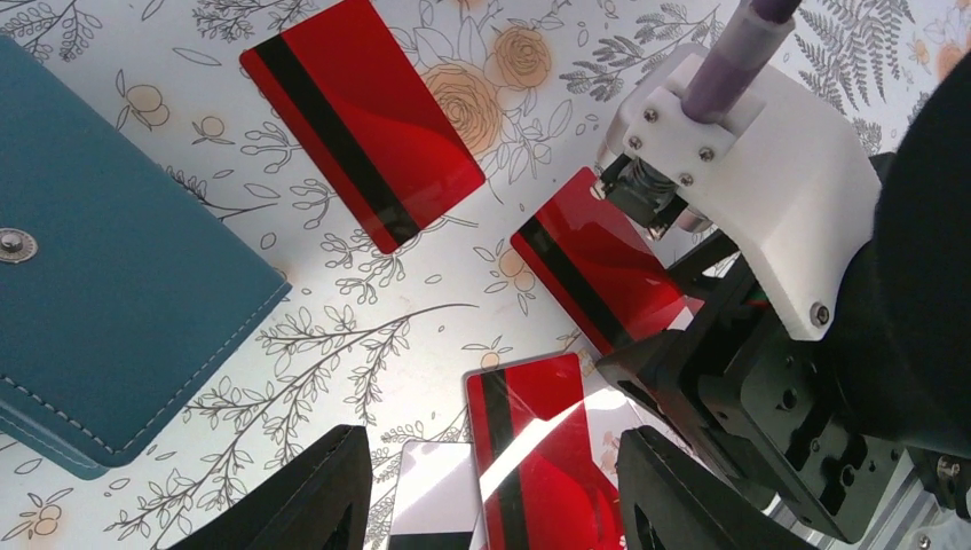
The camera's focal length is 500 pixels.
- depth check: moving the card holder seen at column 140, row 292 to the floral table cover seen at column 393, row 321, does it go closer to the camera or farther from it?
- Farther.
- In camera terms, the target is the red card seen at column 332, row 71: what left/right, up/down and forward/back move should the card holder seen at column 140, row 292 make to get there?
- Right 0.033 metres, then up 0.079 metres, then forward 0.055 metres.
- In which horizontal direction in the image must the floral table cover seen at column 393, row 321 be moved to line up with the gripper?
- Right.
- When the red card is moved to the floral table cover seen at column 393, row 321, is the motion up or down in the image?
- Down.
